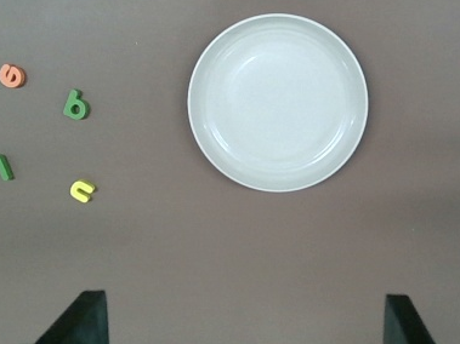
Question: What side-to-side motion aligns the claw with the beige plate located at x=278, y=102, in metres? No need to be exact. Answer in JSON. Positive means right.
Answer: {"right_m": 0.01}

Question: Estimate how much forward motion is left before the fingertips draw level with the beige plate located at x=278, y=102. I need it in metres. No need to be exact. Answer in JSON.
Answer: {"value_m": 0.38}

